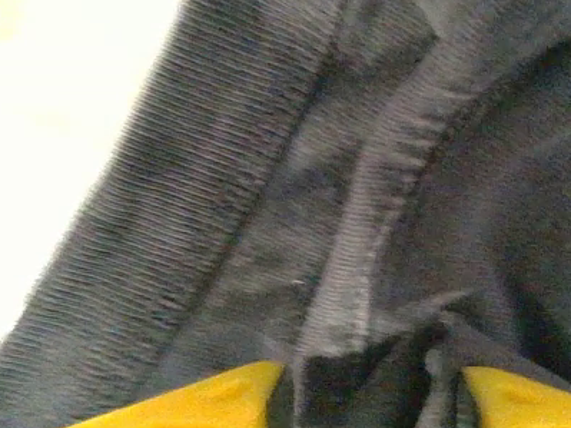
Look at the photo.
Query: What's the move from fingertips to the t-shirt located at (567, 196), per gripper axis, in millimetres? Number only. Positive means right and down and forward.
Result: [33, -28, 17]
